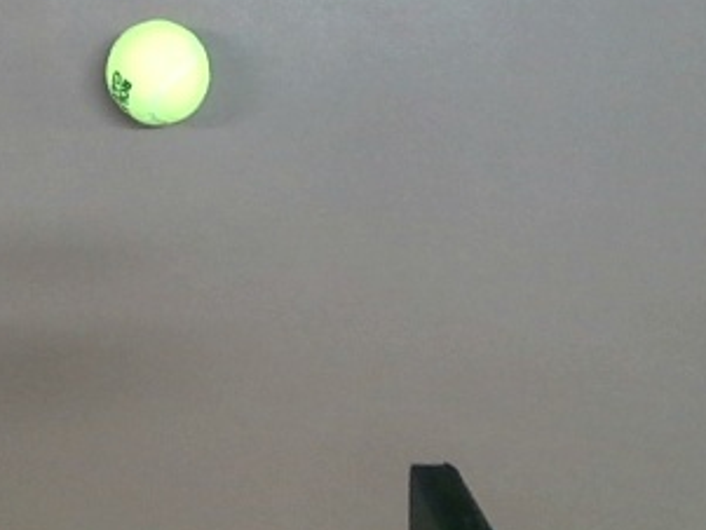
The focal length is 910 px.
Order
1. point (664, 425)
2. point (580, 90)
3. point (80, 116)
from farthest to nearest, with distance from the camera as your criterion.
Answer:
point (664, 425)
point (580, 90)
point (80, 116)

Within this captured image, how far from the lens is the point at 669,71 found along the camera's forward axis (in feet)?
2.201

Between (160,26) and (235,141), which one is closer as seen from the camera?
(160,26)

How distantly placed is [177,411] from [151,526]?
0.088 metres

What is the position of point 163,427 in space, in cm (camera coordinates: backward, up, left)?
(-65.3, -11.6, 13.6)

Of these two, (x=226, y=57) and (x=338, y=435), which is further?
(x=338, y=435)

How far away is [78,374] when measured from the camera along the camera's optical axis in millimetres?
633

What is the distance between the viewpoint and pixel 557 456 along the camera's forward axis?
715 mm

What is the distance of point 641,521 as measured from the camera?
73.9 centimetres

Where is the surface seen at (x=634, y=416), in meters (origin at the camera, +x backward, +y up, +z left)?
(-0.720, -0.107, -0.201)

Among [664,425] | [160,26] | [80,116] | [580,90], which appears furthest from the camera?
[664,425]

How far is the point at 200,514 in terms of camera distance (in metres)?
0.672

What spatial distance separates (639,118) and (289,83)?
0.250 m

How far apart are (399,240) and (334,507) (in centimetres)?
20.2

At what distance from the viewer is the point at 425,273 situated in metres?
0.667

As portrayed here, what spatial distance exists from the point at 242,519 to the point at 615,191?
0.357 meters

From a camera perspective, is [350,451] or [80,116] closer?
[80,116]

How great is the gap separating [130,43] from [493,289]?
31.2 centimetres

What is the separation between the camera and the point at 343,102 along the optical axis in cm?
63.1

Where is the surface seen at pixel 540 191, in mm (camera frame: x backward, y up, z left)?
(-671, 54, -130)

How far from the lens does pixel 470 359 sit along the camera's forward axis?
27.04 inches

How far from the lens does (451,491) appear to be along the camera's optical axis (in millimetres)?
146

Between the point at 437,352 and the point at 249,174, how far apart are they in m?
0.187
